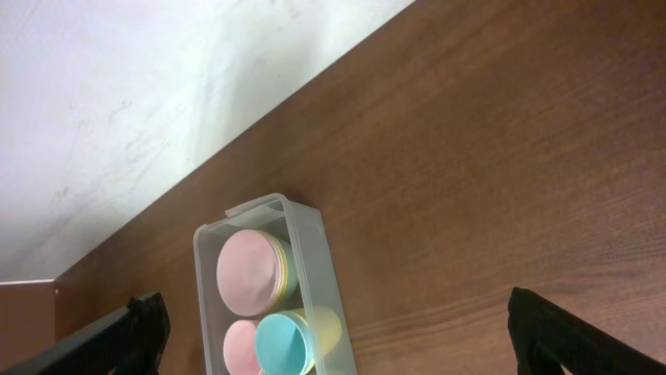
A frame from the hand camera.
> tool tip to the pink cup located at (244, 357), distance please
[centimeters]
about 41.3 centimeters
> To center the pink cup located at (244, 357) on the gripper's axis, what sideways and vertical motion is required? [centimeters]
left by 11.5 centimeters / down by 31.8 centimeters
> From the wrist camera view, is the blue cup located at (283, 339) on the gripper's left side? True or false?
true
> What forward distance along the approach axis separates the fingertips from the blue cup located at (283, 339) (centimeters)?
about 21.4 centimeters
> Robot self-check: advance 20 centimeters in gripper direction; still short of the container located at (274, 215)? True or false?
true
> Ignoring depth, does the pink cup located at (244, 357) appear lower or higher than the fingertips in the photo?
lower
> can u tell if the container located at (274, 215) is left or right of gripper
left
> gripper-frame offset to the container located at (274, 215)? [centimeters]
left by 8.5 centimeters / down by 17.5 centimeters / forward by 36.4 centimeters
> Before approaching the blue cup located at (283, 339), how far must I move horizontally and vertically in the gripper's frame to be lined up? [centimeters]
left by 5.6 centimeters / down by 25.8 centimeters
